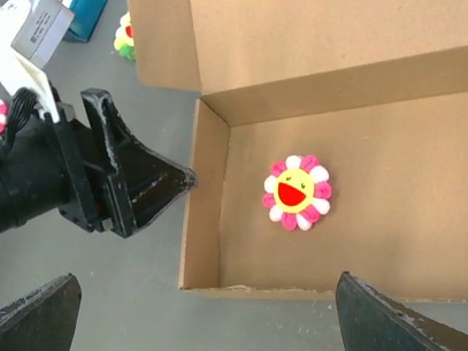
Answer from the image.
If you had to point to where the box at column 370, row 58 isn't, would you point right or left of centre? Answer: Left.
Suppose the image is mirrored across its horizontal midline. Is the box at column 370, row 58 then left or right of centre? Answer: Right.
